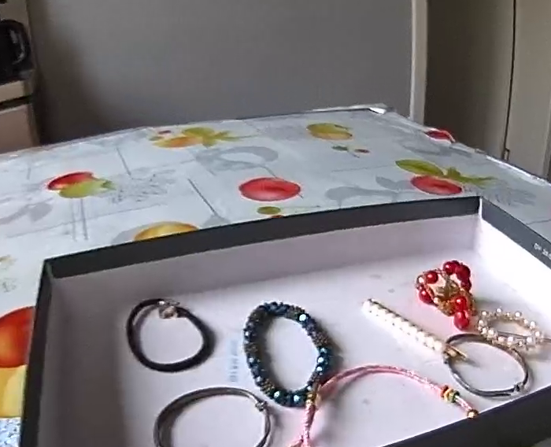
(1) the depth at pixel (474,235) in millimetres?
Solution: 336 millimeters.
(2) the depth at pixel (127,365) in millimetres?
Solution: 221 millimeters.
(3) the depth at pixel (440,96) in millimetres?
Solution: 2140 millimeters.
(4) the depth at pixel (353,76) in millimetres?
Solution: 1649 millimeters.
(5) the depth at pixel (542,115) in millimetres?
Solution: 2114 millimeters.
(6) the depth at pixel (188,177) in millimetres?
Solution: 476 millimeters.
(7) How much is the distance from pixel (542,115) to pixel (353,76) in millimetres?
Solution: 1142 millimeters.
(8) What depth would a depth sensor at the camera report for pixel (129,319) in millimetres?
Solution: 249 millimeters.
